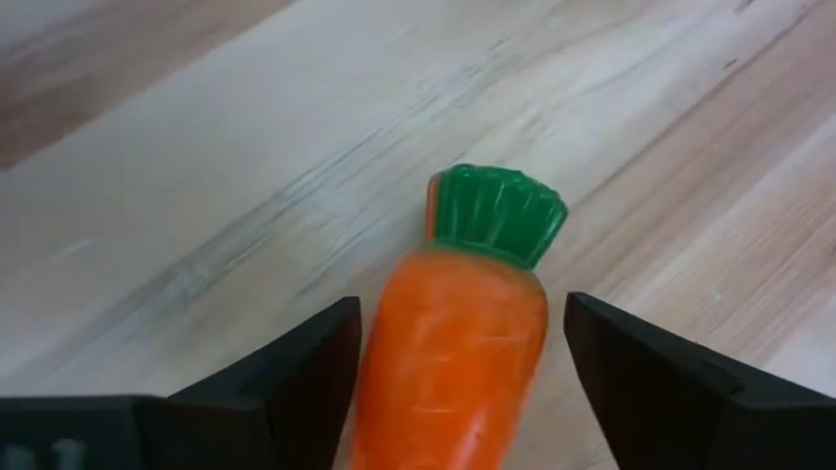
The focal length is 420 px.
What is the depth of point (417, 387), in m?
0.08
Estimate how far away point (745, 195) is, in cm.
13.8
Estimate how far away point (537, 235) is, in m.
0.10
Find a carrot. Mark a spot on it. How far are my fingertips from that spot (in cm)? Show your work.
Where the fingertips would meet: at (461, 313), depth ≈ 11.0 cm
Carrot: at (453, 350), depth ≈ 8.4 cm
Forward = object depth − fingertip depth = 8.4 − 11.0 = -2.6 cm
Right of the fingertips ≈ -0.4 cm
Down from the fingertips ≈ 0.3 cm
Straight-line distance = √(forward² + right² + down²) = √((-2.6)² + (-0.4)² + 0.3²) = 2.6 cm
